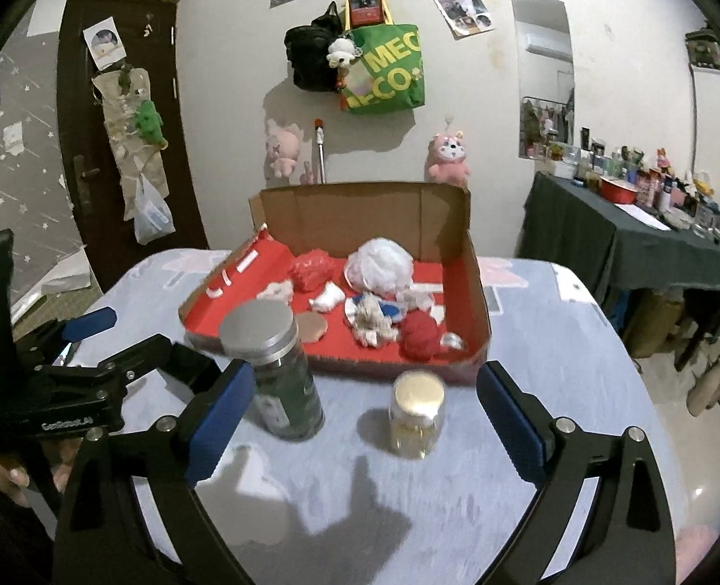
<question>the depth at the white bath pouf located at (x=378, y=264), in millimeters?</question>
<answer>391 millimeters.</answer>
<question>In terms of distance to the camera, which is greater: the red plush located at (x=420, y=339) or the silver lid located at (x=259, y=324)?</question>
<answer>The red plush.</answer>
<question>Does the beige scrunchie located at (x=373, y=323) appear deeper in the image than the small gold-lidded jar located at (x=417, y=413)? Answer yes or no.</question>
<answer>Yes.</answer>
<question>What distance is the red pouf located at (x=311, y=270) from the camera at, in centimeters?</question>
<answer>41.4 centimeters.</answer>
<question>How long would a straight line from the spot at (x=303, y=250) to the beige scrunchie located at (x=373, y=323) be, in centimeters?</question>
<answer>26.0 centimeters.</answer>
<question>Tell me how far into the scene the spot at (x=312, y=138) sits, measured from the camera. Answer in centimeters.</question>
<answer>120.4 centimeters.</answer>
